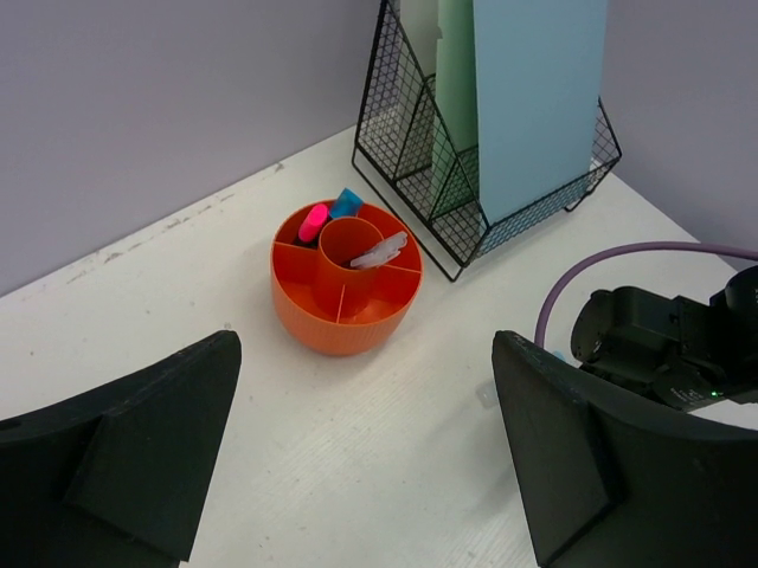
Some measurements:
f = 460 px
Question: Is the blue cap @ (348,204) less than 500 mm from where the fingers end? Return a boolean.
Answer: true

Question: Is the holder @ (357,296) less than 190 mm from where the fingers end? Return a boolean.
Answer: false

